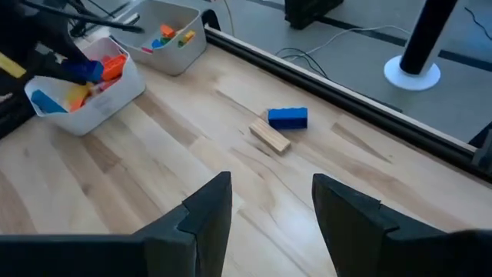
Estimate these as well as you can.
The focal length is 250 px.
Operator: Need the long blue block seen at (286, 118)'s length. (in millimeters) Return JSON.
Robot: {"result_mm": 63}
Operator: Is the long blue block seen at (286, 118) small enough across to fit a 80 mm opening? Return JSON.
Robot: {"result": true}
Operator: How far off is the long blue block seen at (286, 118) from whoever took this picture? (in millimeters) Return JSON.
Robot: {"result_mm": 404}
